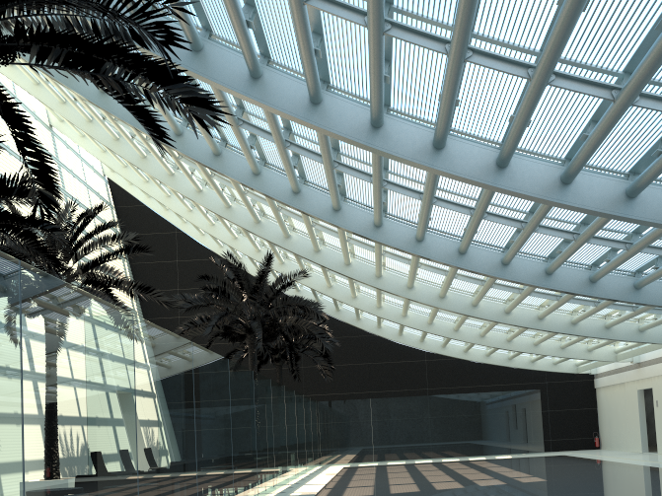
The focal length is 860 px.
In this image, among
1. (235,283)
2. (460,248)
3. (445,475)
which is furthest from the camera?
(235,283)

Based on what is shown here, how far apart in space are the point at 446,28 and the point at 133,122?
437 inches

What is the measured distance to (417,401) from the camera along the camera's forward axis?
3500cm

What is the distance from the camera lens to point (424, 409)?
34910mm

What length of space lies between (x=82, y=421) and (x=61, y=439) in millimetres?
504

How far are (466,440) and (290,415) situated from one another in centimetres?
1286

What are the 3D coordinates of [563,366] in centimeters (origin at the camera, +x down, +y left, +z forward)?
(499, -988, 3573)

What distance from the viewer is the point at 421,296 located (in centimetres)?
2448

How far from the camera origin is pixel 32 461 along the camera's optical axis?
619 centimetres

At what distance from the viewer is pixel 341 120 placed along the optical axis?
12847 mm

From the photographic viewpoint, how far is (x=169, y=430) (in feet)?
33.5

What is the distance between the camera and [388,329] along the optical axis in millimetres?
36502

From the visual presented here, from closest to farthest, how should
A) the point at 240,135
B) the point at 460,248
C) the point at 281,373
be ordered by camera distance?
the point at 240,135 → the point at 460,248 → the point at 281,373

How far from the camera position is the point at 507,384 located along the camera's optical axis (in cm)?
3623

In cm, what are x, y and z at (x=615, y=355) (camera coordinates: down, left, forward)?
(377, -1005, 2975)

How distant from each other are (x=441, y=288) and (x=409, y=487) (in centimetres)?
758

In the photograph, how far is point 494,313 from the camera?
2425 centimetres

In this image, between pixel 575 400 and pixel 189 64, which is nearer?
pixel 189 64

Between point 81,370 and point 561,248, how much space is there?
11690mm

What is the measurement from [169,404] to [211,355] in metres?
2.90

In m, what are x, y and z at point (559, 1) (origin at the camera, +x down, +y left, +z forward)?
(-2.29, -2.15, 8.30)

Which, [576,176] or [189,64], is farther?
[189,64]

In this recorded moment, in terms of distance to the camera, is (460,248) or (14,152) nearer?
(460,248)
